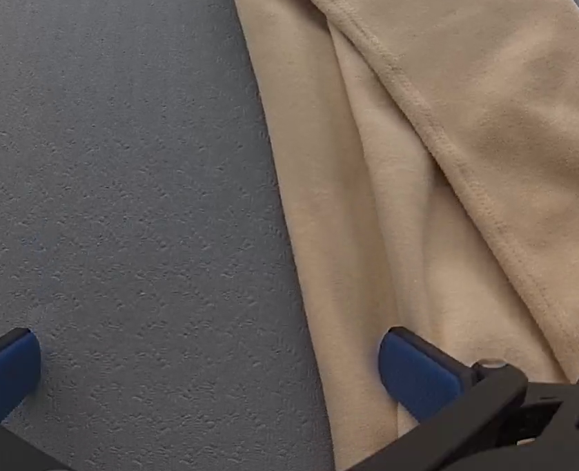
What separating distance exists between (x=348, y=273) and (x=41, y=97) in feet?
0.44

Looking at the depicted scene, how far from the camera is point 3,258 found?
151 millimetres

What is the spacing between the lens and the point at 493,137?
6.91 inches

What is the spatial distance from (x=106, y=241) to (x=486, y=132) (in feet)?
0.45

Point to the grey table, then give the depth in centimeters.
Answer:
(4,98), 17.8 centimeters

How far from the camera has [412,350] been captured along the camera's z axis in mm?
124

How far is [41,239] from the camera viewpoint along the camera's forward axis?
6.16 inches

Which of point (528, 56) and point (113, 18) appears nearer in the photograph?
point (528, 56)

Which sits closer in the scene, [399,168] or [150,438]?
[150,438]

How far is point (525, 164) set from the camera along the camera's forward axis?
174mm

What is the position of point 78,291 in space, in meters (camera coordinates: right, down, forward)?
(-0.066, 0.018, 0.152)

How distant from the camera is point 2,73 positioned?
18.3 centimetres

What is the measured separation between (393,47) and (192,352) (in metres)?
0.13

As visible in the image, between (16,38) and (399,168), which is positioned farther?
(16,38)

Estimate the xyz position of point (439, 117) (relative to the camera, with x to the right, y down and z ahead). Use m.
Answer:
(0.055, -0.042, 0.179)

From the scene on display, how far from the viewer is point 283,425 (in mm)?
146

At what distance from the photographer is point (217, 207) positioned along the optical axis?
173 millimetres

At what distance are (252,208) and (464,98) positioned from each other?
0.293 ft
